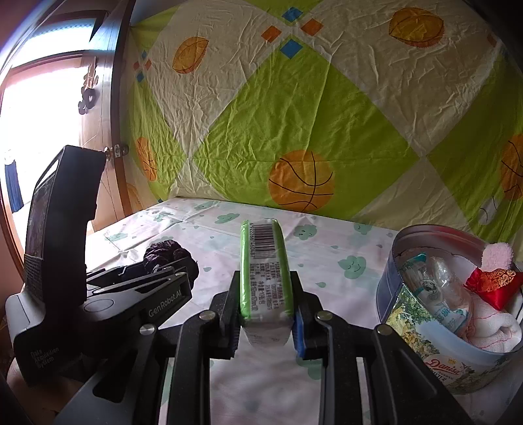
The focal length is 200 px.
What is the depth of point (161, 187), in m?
0.644
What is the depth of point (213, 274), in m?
0.277
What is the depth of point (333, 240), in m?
0.358
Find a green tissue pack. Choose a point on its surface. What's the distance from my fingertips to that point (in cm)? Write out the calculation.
Where the fingertips would meet: pixel (265, 280), depth ~ 12.9 cm
Green tissue pack: pixel (265, 289), depth ~ 9.1 cm
Ahead = object depth - fingertip depth = 9.1 - 12.9 = -3.8 cm
Right of the fingertips ~ 0.0 cm
Down from the fingertips ~ -0.6 cm
Total distance = sqrt(ahead**2 + right**2 + down**2) = sqrt((-3.8)**2 + 0.0**2 + (-0.6)**2) = 3.8 cm
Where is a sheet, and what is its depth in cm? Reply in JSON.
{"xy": [267, 387], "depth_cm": 12.9}
